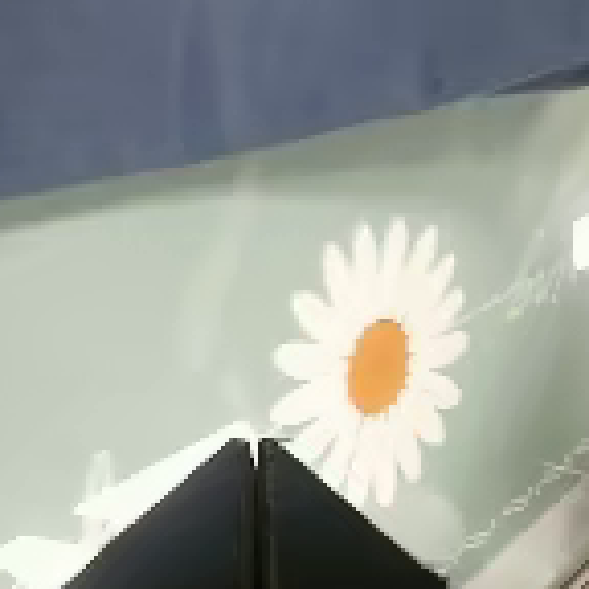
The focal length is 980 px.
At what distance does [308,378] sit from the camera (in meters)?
0.363

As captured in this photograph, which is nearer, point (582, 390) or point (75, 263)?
point (75, 263)

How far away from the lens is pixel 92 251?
28.6cm

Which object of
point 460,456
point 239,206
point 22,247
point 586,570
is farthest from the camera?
point 586,570

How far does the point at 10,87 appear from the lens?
25.7 centimetres

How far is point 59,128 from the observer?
270 millimetres

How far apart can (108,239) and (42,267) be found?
2.3 centimetres

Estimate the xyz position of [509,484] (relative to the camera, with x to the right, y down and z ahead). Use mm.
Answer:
(105, 93, 480)

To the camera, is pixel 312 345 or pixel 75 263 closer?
pixel 75 263

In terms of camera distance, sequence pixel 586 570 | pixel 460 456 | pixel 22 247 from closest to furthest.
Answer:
pixel 22 247 < pixel 460 456 < pixel 586 570

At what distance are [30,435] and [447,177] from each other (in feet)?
0.687

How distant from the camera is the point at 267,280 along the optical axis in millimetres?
341

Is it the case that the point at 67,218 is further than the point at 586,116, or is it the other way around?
the point at 586,116

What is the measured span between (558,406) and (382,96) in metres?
0.225

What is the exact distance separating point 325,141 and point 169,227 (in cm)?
7.6

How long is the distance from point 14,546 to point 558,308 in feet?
1.005

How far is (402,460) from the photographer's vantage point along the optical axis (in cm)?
41.3

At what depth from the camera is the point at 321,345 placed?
36.5 centimetres

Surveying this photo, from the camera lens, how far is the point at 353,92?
1.128 ft

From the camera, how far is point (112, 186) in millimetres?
289

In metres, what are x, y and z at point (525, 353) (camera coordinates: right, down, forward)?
(0.111, 0.029, 0.474)

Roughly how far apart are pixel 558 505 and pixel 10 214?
1.182 feet

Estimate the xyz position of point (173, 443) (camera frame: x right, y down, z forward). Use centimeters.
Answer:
(-3.9, 4.9, 31.8)
